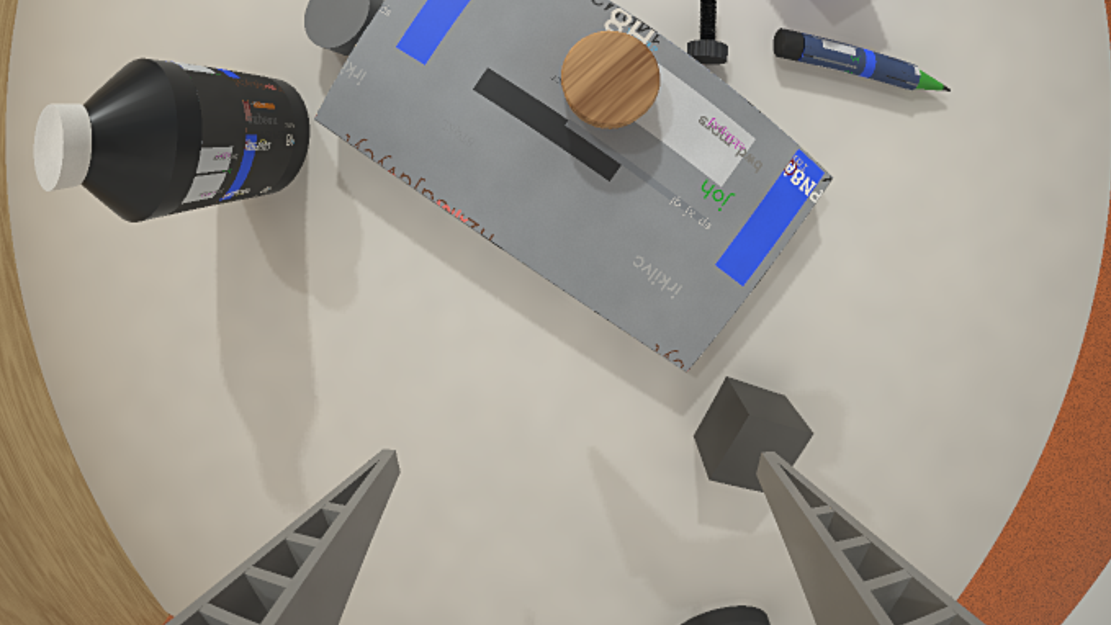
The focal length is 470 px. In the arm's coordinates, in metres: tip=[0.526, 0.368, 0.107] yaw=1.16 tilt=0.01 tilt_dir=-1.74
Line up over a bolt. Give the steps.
Bolt: pixel (707, 44)
Where the gripper would land: (582, 307)
Error right in the picture ≈ 0.055 m
Error up in the picture ≈ 0.129 m
Picture right, in the arm's axes = (cos(yaw), sin(yaw)) = (cos(1.16), sin(1.16)) = (0.399, 0.917)
Picture up, in the arm's axes = (-sin(yaw), cos(yaw)) = (-0.917, 0.399)
Move = error right × picture right + error up × picture up = 0.055 × (0.399, 0.917) + 0.129 × (-0.917, 0.399) = (-0.096, 0.102) m
New position = tip + move = (0.526, 0.368) + (-0.096, 0.102) = (0.430, 0.470) m
Length of the move = √((-0.096)² + 0.102²) = 0.140 m
Lined up before the move (within 0.02 m)? 0.140 ≥ 0.02, so no
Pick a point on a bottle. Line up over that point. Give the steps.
Bottle: pixel (174, 139)
Where the gripper would land: (582, 307)
Error right in the picture ≈ -0.148 m
Error up in the picture ≈ 0.092 m
Picture right, in the arm's axes = (cos(yaw), sin(yaw)) = (cos(1.16), sin(1.16)) = (0.399, 0.917)
Picture up, in the arm's axes = (-sin(yaw), cos(yaw)) = (-0.917, 0.399)
Move = error right × picture right + error up × picture up = -0.148 × (0.399, 0.917) + 0.092 × (-0.917, 0.399) = (-0.143, -0.099) m
New position = tip + move = (0.526, 0.368) + (-0.143, -0.099) = (0.383, 0.269) m
Length of the move = √((-0.143)² + (-0.099)²) = 0.174 m
Lined up before the move (within 0.02 m)? 0.174 ≥ 0.02, so no
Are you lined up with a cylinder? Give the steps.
Cylinder: pixel (609, 79)
Where the gripper would land: (582, 307)
Error right in the picture ≈ 0.010 m
Error up in the picture ≈ 0.105 m
Picture right, in the arm's axes = (cos(yaw), sin(yaw)) = (cos(1.16), sin(1.16)) = (0.399, 0.917)
Picture up, in the arm's axes = (-sin(yaw), cos(yaw)) = (-0.917, 0.399)
Move = error right × picture right + error up × picture up = 0.010 × (0.399, 0.917) + 0.105 × (-0.917, 0.399) = (-0.092, 0.051) m
New position = tip + move = (0.526, 0.368) + (-0.092, 0.051) = (0.434, 0.419) m
Length of the move = √((-0.092)² + 0.051²) = 0.105 m
Lined up (within 0.02 m)? 0.105 ≥ 0.02, so no
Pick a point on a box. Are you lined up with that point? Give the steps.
Box: pixel (558, 179)
Where the gripper would land: (582, 307)
Error right in the picture ≈ -0.010 m
Error up in the picture ≈ 0.065 m
Picture right, in the arm's axes = (cos(yaw), sin(yaw)) = (cos(1.16), sin(1.16)) = (0.399, 0.917)
Picture up, in the arm's axes = (-sin(yaw), cos(yaw)) = (-0.917, 0.399)
Move = error right × picture right + error up × picture up = -0.010 × (0.399, 0.917) + 0.065 × (-0.917, 0.399) = (-0.064, 0.017) m
New position = tip + move = (0.526, 0.368) + (-0.064, 0.017) = (0.462, 0.385) m
Length of the move = √((-0.064)² + 0.017²) = 0.066 m
Lined up (within 0.02 m)? 0.066 ≥ 0.02, so no
